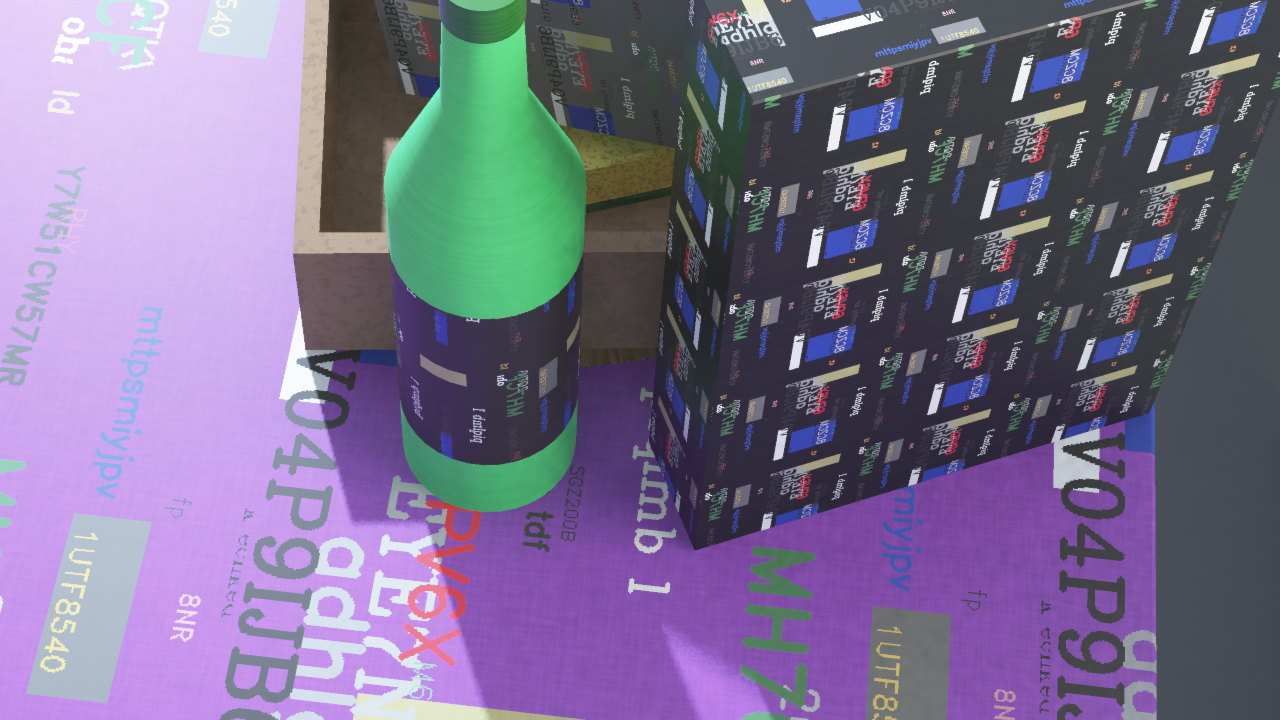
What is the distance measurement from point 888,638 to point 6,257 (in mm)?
435

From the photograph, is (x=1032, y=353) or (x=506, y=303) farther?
(x=1032, y=353)

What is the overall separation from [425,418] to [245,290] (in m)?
0.149

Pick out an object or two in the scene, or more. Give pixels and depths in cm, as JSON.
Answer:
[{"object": "bottle", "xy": [486, 271], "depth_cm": 91.5}]

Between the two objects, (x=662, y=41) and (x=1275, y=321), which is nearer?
(x=662, y=41)

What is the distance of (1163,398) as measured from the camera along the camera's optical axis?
2179mm

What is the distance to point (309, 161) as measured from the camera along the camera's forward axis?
1.071 meters

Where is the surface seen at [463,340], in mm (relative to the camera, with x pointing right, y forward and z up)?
(-68, 955, 8)

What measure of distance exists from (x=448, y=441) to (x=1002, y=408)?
0.773ft

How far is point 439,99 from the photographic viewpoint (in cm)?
88.7

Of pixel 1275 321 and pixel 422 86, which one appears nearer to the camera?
pixel 422 86

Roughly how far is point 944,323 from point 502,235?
18.5cm

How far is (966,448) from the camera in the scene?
3.516 feet

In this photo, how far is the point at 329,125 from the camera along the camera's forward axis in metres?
1.118

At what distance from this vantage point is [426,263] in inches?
36.26

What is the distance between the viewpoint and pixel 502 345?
958mm

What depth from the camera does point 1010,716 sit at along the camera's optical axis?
3.364 feet

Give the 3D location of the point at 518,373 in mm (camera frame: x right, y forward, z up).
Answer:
(-48, 978, -5)
